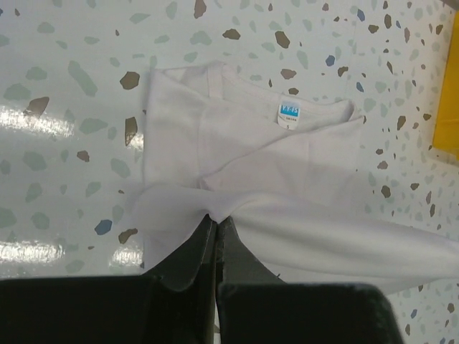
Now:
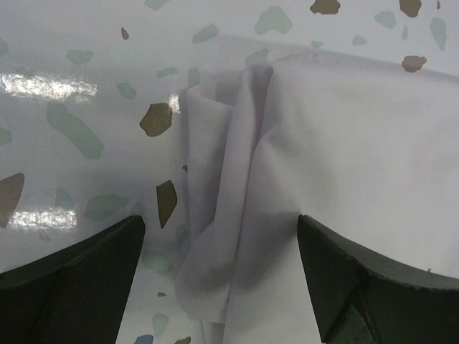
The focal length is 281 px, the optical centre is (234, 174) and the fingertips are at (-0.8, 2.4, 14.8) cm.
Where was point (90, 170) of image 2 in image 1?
[86, 102]
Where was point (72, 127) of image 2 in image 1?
[80, 76]
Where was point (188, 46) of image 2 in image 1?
[151, 44]
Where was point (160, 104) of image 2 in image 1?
[133, 72]
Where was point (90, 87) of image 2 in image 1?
[94, 57]
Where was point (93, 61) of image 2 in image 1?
[98, 43]
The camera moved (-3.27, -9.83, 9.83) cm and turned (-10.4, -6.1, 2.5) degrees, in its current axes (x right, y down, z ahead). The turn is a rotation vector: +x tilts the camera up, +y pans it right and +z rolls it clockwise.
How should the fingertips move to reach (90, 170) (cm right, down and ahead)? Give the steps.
In image 1: (86, 102)
Lens distortion: small
Without the rotation = (86, 102) rotated by (10.4, 6.1, -2.5) degrees = (111, 56)
Disparity in y = 56 − 170 = -114 px
Pixels from centre = 56 − 174 = -118 px
Depth = (focal length × move down − pixels from centre × move ahead) / disparity = (281 × (-9.83) − (-118) × 9.83) / (-114) = (-2762.23 − (-1159.94)) / (-114) = -1602.29 / (-114) = 14.1 cm
Right of the camera = (x − centre x) × depth / focal length = (90 − 234) × 14.1 / 281 = -7.2 cm
Down from the camera = (y − centre y) × depth / focal length = (170 − 174) × 14.1 / 281 = -0.2 cm
Offset = (right, down, depth) − fingertips = (-7.2, -0.2, 14.1) − (-0.8, 2.4, 14.8) = (-6.4, -2.6, -0.7) cm
If I closed now, would that point be between the fingertips? no
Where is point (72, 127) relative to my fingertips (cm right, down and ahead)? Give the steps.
In image 1: (80, 76)
Lens distortion: small
Without the rotation = (80, 76) rotated by (10.4, 6.1, -2.5) degrees = (101, 28)
Disparity in y = 28 − 127 = -99 px
Pixels from centre = 28 − 174 = -146 px
Depth = (focal length × move down − pixels from centre × move ahead) / disparity = (281 × (-9.83) − (-146) × 9.83) / (-99) = (-2762.23 − (-1435.18)) / (-99) = -1327.05 / (-99) = 13.4 cm
Right of the camera = (x − centre x) × depth / focal length = (72 − 234) × 13.4 / 281 = -7.7 cm
Down from the camera = (y − centre y) × depth / focal length = (127 − 174) × 13.4 / 281 = -2.2 cm
Offset = (right, down, depth) − fingertips = (-7.7, -2.2, 13.4) − (-0.8, 2.4, 14.8) = (-6.9, -4.6, -1.4) cm
If I closed now, would that point be between the fingertips? no
